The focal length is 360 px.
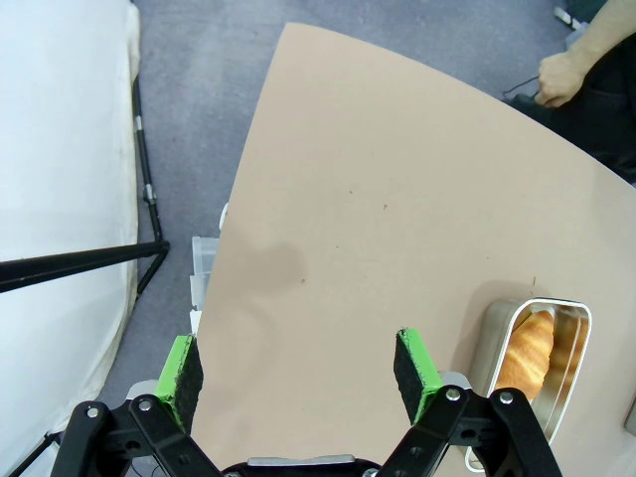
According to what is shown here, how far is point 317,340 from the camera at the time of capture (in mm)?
305

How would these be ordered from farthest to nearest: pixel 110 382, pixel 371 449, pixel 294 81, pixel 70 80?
pixel 110 382 > pixel 70 80 > pixel 371 449 > pixel 294 81

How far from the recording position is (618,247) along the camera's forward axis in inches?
14.03

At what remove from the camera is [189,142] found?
1095mm

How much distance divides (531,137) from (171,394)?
386 millimetres

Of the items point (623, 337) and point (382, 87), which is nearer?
point (382, 87)

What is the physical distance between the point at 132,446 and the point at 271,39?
4.212 ft

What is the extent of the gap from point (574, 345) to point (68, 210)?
3.257ft

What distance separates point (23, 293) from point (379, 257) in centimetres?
72.2

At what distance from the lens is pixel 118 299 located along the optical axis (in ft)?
3.292

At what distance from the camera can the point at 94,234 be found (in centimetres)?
85.9

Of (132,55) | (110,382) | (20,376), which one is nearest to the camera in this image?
(20,376)

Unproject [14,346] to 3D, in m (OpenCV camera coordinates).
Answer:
(-0.628, 0.212, 0.532)

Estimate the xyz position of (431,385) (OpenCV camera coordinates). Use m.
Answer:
(0.035, 0.044, 0.102)

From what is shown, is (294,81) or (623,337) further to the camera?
(623,337)

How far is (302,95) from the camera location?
0.947 ft

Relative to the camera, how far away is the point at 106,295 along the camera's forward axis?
93.0cm

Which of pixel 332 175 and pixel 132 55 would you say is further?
pixel 132 55

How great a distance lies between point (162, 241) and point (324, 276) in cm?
84.7

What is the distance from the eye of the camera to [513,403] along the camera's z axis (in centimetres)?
8.9

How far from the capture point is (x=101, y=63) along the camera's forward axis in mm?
835

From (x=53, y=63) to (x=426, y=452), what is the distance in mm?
946

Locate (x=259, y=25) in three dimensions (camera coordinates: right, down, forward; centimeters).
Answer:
(-20.5, -76.8, 109.7)
